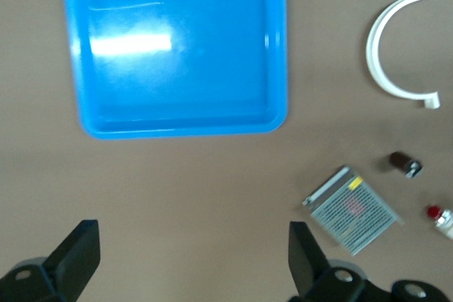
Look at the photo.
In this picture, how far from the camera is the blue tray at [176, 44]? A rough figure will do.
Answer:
Approximately 0.52 meters.
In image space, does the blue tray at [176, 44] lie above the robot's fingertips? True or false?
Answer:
True.
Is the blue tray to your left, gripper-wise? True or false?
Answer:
True.
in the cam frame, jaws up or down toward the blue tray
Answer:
Up.
